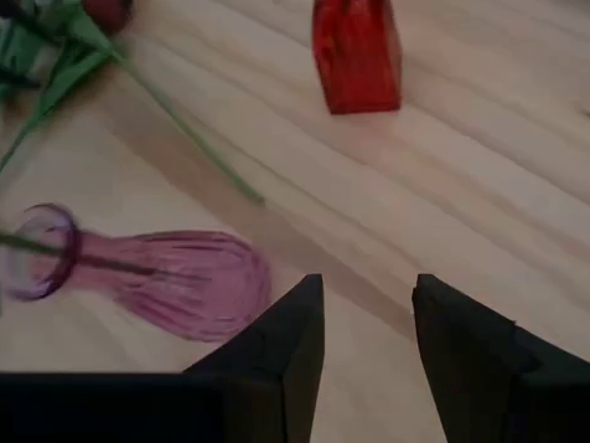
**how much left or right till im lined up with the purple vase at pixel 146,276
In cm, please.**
Left 14.3cm

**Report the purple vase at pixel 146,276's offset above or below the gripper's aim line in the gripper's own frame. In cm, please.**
Down 7.9cm

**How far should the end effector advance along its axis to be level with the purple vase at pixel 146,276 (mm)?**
154mm

